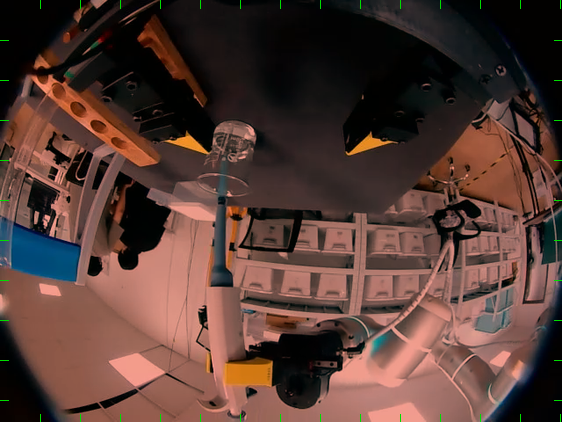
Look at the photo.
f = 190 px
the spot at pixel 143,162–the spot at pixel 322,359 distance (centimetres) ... 28
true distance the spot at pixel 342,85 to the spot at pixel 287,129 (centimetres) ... 9
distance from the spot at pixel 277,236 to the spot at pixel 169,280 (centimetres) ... 210
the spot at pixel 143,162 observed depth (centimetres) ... 15
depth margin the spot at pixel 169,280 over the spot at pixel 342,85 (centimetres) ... 218
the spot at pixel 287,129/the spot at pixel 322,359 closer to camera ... spot at pixel 322,359
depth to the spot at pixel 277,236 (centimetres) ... 125
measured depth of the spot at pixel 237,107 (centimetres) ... 18
